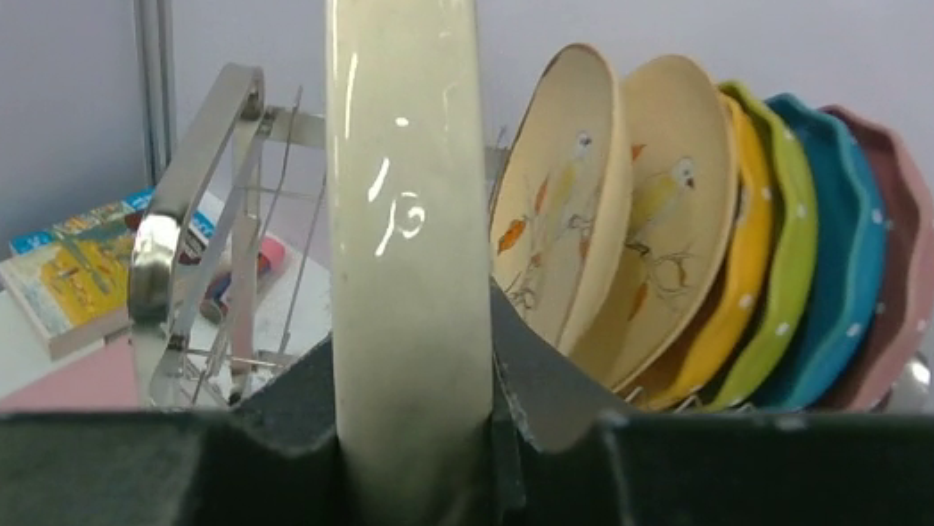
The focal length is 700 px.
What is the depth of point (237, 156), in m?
0.485
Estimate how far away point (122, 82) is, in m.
0.834
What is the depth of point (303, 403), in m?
0.080
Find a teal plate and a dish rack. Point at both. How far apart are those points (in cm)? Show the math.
Teal plate: at (852, 216), depth ~ 31.9 cm
Dish rack: at (180, 371), depth ~ 34.6 cm
Difference across the image ~ 32.9 cm
Depth difference = 34.6 - 31.9 = 2.7 cm
Total distance = sqrt(difference across the image**2 + depth difference**2) = sqrt(32.9**2 + 2.7**2) = 33.0 cm
